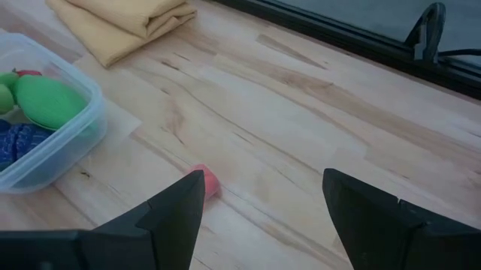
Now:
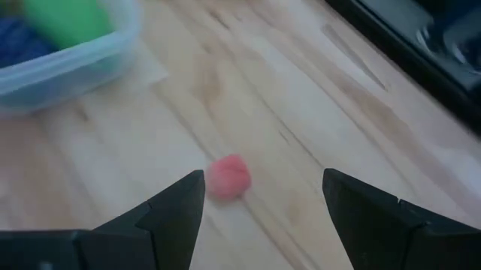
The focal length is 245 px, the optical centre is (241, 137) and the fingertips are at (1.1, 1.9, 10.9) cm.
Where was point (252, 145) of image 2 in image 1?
[219, 154]
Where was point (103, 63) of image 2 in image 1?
[89, 129]
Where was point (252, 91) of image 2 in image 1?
[209, 112]
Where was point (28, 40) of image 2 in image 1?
[31, 135]
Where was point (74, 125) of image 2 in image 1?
[81, 183]
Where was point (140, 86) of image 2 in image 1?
[123, 137]
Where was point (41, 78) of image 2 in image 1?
[47, 156]
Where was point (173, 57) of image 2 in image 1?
[141, 107]
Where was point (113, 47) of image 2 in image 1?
[92, 115]
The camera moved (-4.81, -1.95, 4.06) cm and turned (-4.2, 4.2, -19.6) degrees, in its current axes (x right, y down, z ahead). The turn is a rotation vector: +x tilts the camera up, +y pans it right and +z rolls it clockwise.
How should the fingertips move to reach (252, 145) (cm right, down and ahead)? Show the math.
Same point in image 1: (219, 154)
Lens distortion: small
Without the rotation = (219, 154) rotated by (4.2, -4.2, 19.6) degrees = (200, 125)
Disparity in x = 200 - 252 = -52 px
Pixels from centre = 200 - 241 = -41 px
Depth = (focal length × move right - pixels from centre × move ahead) / disparity = (245 × (-4.81) - (-41) × 4.06) / (-52) = (-1178.45 - (-166.46)) / (-52) = -1011.99 / (-52) = 19.5 cm
Right of the camera = (x - centre x) × depth / focal length = (252 - 241) × 19.5 / 245 = 0.9 cm
Down from the camera = (y - centre y) × depth / focal length = (145 - 137) × 19.5 / 245 = 0.6 cm
From the fingertips = (right, down, depth) - fingertips = (0.9, 0.6, 19.5) - (1.1, 1.9, 10.9) = (-0.2, -1.3, 8.6) cm
Would closing now pinch that exact spot? no
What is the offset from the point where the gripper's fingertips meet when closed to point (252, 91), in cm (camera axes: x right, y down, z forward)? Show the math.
Same point in image 1: (209, 112)
Lens distortion: small
Without the rotation = (209, 112) rotated by (4.2, -4.2, 19.6) degrees = (204, 81)
Disparity in x = 204 - 252 = -48 px
Pixels from centre = 204 - 241 = -37 px
Depth = (focal length × move right - pixels from centre × move ahead) / disparity = (245 × (-4.81) - (-37) × 4.06) / (-48) = (-1178.45 - (-150.22)) / (-48) = -1028.23 / (-48) = 21.4 cm
Right of the camera = (x - centre x) × depth / focal length = (252 - 241) × 21.4 / 245 = 1.0 cm
Down from the camera = (y - centre y) × depth / focal length = (91 - 137) × 21.4 / 245 = -4.0 cm
From the fingertips = (right, down, depth) - fingertips = (1.0, -4.0, 21.4) - (1.1, 1.9, 10.9) = (-0.1, -5.9, 10.5) cm
Would closing now pinch that exact spot? no
